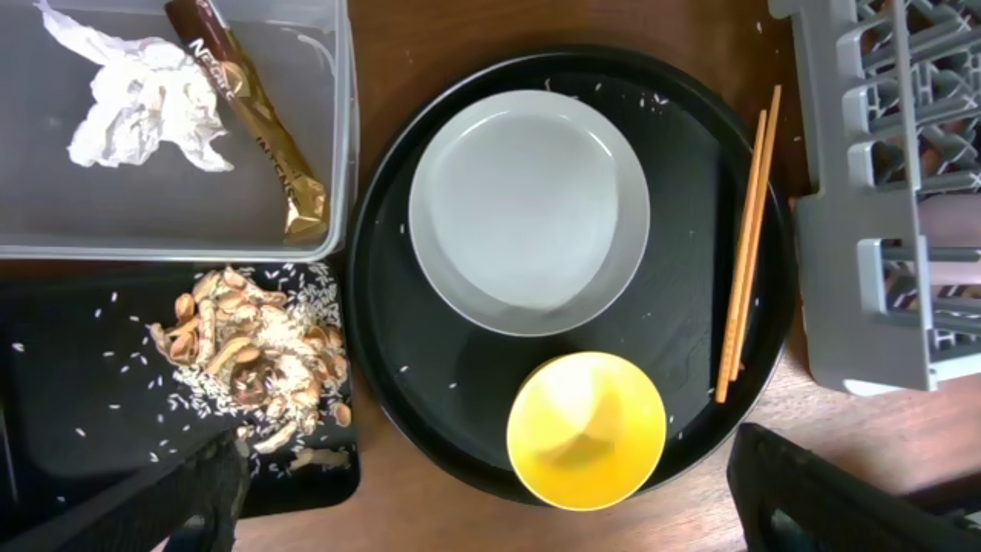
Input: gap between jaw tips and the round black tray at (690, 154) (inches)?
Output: roughly 15.1 in
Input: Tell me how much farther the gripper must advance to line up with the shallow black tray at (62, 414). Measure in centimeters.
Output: roughly 21.3 cm
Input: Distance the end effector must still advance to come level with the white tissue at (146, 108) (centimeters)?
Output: roughly 26.4 cm
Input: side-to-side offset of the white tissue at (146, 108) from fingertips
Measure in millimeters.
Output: left by 224 mm
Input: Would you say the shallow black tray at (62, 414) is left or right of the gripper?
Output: left
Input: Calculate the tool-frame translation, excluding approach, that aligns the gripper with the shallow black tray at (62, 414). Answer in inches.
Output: left by 12.6 in and down by 7.1 in
